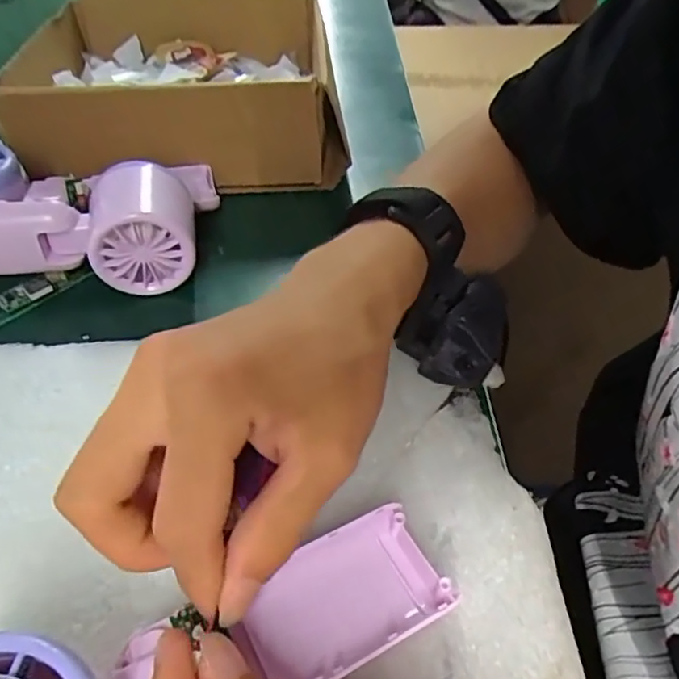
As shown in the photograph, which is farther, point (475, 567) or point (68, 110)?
point (68, 110)

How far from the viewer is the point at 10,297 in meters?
0.333

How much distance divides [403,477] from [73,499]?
0.427 feet

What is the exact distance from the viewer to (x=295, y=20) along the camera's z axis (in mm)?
552

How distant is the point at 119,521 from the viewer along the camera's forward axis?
0.547 feet

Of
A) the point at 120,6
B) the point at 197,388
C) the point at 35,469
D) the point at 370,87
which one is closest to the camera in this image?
the point at 197,388

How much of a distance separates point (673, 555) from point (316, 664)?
0.137 meters

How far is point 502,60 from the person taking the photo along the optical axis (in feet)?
2.899

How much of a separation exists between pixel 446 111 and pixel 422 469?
642mm

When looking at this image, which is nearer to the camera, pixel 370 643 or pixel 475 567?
pixel 370 643

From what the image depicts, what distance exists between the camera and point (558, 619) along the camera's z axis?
0.203 meters

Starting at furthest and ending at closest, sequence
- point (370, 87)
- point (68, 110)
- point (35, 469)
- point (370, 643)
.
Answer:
point (370, 87), point (68, 110), point (35, 469), point (370, 643)

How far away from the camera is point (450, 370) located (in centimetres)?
25.5

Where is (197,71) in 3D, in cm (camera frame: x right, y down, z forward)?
(-11.1, -20.9, 47.6)

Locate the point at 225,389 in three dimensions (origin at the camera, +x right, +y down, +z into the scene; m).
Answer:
(-0.030, 0.014, 0.160)

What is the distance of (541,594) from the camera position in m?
0.208

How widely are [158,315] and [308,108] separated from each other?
0.161m

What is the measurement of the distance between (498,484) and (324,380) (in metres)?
0.104

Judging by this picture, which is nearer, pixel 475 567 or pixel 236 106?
pixel 475 567

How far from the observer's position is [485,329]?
10.54 inches

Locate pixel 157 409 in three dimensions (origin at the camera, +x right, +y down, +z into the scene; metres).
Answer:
(-0.051, 0.020, 0.167)

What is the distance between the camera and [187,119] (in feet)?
1.251

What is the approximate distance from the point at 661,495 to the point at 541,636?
0.241ft
